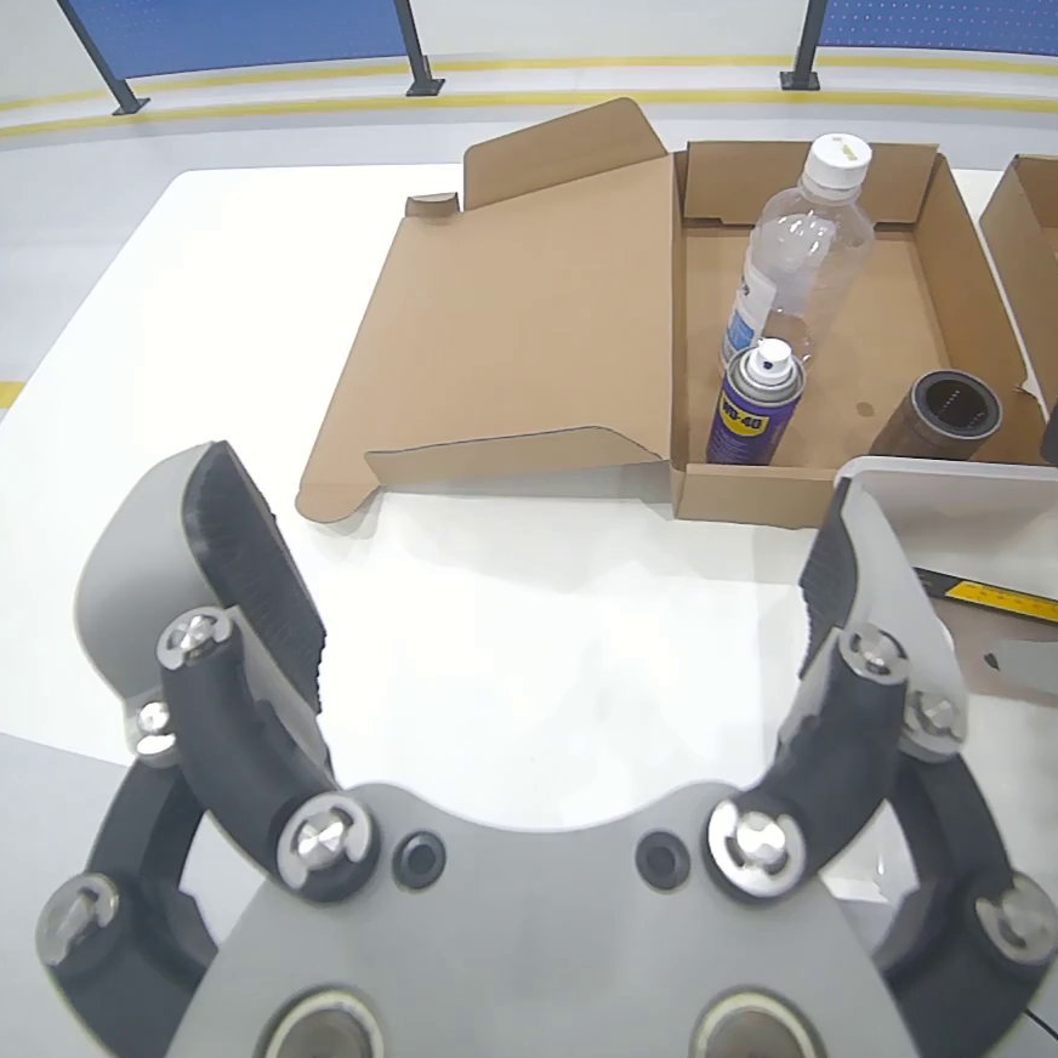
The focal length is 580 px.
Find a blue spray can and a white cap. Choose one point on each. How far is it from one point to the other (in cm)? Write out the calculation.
Blue spray can: at (764, 377), depth ~ 31.5 cm
White cap: at (840, 159), depth ~ 28.1 cm
Gap in the image plane ~ 10.8 cm
Depth gap = 31.5 - 28.1 = 3.4 cm
Distance = sqrt(gap in the image plane**2 + depth gap**2) = sqrt(10.8**2 + 3.4**2) = 11.3 cm
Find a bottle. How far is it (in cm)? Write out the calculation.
Location: (813, 235)
Edge pixels: (752, 233), (852, 281)
Size in pixels = sqrt((852 - 752)**2 + (281 - 233)**2) = 111 px
Real size ~ 6.3 cm
Depth = focal length * real size / size in pixels = 580 * 6.3 / 111 = 32.9 cm
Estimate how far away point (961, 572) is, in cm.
34.9
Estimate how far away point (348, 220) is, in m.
0.599
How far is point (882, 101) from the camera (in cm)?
196.3
